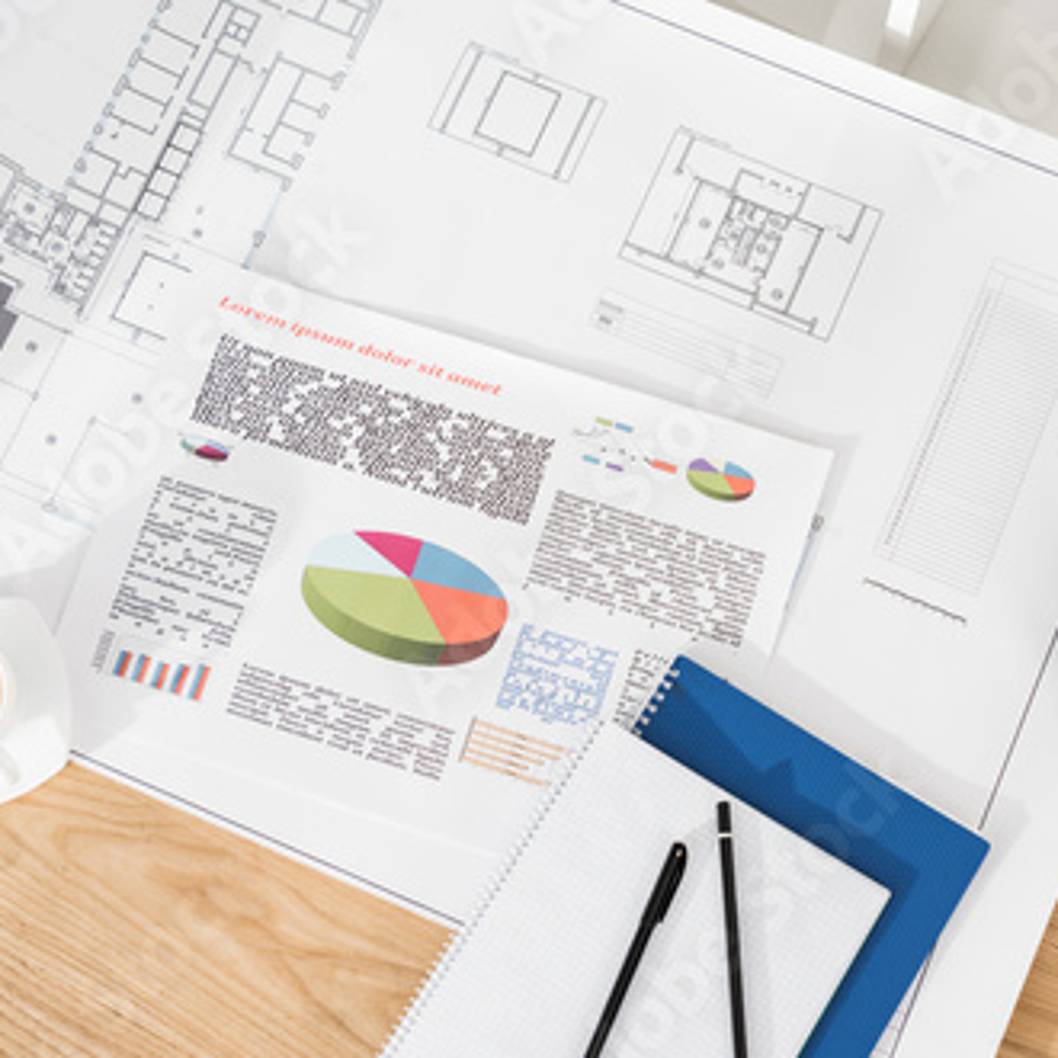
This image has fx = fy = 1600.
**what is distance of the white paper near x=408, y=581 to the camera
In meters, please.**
approximately 0.738 meters

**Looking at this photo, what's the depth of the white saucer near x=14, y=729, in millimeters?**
approximately 723 millimeters

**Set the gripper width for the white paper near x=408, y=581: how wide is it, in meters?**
approximately 0.282 meters

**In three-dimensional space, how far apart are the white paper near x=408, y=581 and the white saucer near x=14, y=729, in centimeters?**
approximately 18.8 centimeters

